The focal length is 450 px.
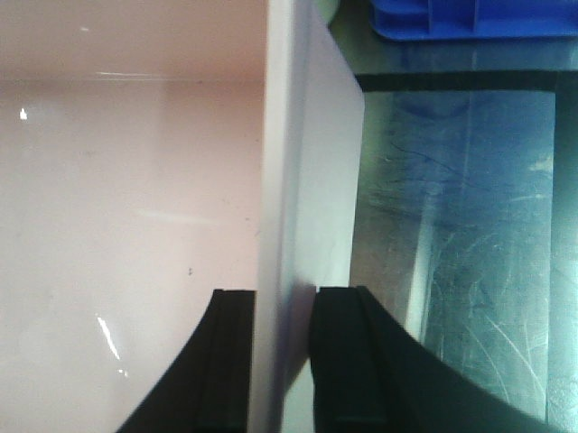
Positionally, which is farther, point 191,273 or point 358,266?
point 358,266

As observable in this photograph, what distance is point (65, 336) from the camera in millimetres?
216

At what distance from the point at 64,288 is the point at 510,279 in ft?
0.778

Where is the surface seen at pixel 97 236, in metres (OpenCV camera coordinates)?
(-0.091, 0.016, 0.209)

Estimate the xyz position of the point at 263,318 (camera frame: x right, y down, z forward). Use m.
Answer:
(-0.005, 0.020, 0.078)

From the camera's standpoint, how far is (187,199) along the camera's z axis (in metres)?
0.198

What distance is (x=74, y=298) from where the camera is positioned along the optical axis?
213mm

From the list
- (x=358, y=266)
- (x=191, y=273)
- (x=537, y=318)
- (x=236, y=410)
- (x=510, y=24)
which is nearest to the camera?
(x=236, y=410)

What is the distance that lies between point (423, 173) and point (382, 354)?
0.764 feet

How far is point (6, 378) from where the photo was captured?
222 mm

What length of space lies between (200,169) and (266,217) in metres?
0.121

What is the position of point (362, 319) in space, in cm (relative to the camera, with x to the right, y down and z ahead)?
(1.5, 2.5, 9.6)

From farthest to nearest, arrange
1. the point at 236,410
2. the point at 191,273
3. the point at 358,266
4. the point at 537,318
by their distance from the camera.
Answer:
the point at 358,266, the point at 537,318, the point at 191,273, the point at 236,410

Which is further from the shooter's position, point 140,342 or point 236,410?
point 140,342

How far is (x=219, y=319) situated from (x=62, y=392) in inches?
6.76

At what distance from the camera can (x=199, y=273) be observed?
19.7 cm

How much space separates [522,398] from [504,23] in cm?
23.8

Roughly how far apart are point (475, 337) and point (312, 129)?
0.649 feet

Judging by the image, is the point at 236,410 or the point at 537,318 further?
the point at 537,318

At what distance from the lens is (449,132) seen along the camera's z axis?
1.000ft

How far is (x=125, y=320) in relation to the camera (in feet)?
0.675

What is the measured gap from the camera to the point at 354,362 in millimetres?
84

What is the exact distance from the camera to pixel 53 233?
21.7 centimetres
